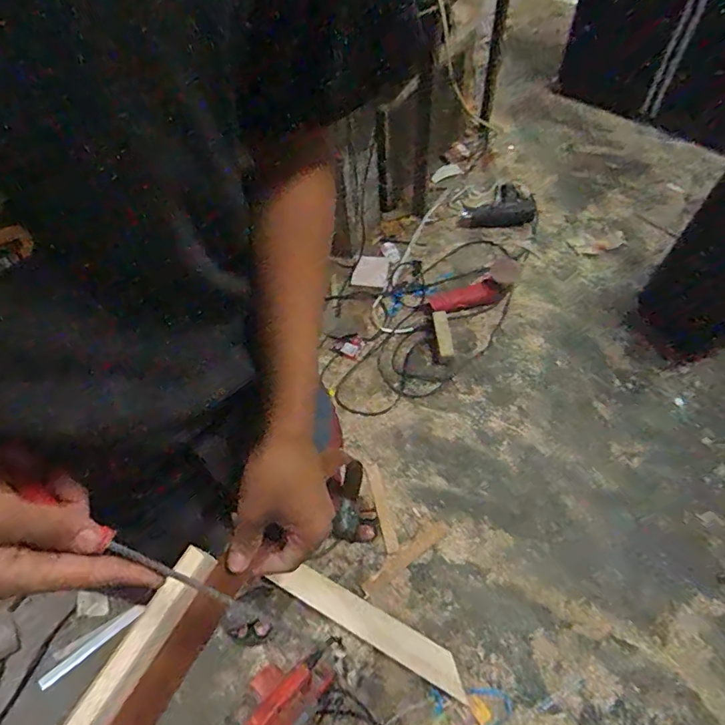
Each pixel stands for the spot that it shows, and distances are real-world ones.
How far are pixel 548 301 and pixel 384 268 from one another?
565 millimetres

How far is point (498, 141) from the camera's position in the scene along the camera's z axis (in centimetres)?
198.2

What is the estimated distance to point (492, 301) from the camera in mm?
1622

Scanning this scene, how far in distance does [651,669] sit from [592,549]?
26.2 centimetres

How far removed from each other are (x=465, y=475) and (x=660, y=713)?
2.076 feet

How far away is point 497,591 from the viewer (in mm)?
1185

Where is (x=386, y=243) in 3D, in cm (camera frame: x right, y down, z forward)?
(8.5, -42.6, 175.5)

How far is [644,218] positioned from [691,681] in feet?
4.540

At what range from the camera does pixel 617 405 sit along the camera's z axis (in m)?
1.440

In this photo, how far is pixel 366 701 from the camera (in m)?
1.074

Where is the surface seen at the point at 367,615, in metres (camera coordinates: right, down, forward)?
(0.012, 0.596, 1.158)

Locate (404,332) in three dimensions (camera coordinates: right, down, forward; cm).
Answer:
(13.4, -9.5, 157.7)

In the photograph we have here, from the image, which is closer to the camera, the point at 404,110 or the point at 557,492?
the point at 557,492

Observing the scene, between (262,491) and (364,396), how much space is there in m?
1.083

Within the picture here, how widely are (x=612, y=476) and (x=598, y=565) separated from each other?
0.807ft

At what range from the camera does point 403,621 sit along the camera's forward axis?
114.8 centimetres

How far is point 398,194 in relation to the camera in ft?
5.883

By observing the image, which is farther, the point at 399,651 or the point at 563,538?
the point at 563,538

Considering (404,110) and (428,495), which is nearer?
(428,495)

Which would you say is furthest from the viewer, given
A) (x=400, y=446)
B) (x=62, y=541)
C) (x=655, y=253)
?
(x=655, y=253)

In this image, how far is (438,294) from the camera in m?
1.653

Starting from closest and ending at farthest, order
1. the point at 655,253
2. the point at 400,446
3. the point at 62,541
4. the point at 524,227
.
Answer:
the point at 62,541, the point at 400,446, the point at 655,253, the point at 524,227

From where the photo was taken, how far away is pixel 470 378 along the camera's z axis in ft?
4.853
